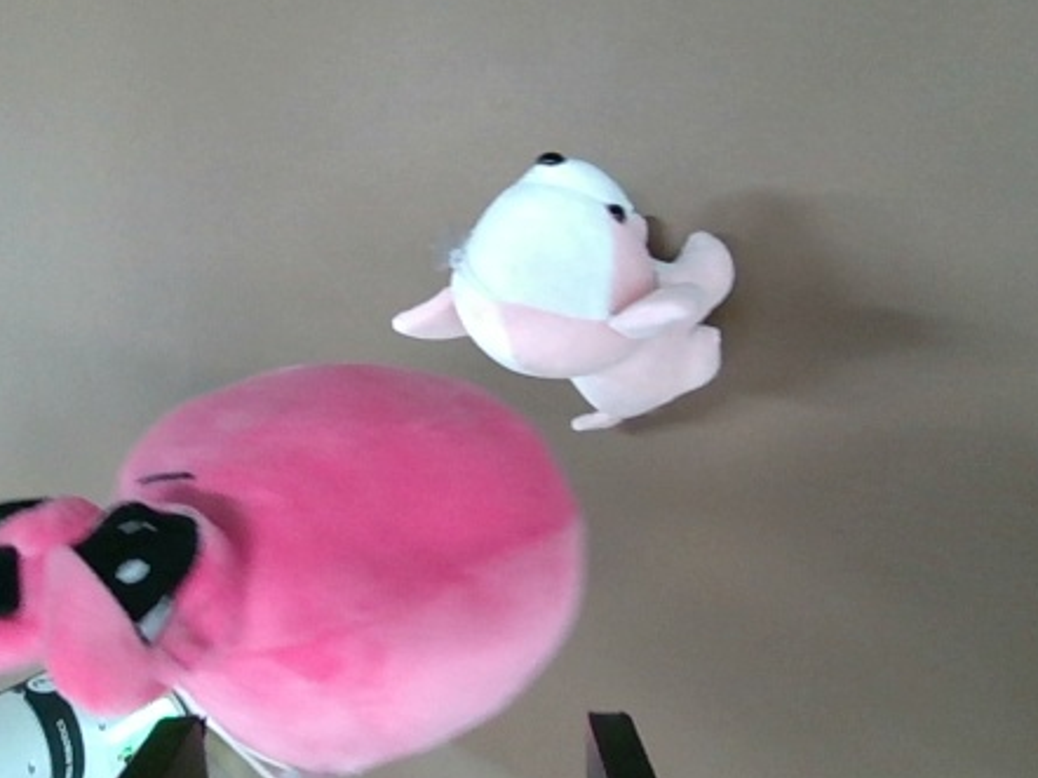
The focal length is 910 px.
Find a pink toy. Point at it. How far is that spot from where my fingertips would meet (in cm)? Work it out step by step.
Where the fingertips would meet: pixel (394, 748), depth: about 16.4 cm
Pink toy: pixel (560, 294), depth: about 44.3 cm
Forward = object depth - fingertip depth = 44.3 - 16.4 = 27.9 cm
Right of the fingertips: about 6.2 cm
Down from the fingertips: about -11.9 cm
Total distance = sqrt(forward^2 + right^2 + down^2) = sqrt(27.9^2 + 6.2^2 + (-11.9)^2) = 31.0 cm
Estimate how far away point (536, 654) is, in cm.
31.3
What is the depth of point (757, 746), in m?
0.601
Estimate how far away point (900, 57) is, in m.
0.470
